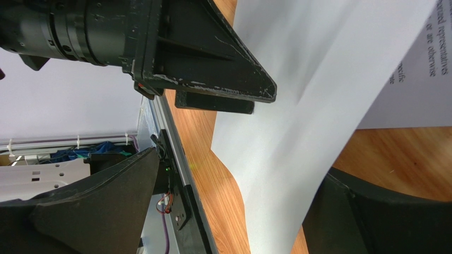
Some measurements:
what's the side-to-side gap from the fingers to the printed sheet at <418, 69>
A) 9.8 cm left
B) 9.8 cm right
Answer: B)
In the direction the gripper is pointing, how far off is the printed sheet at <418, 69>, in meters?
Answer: 0.012 m.
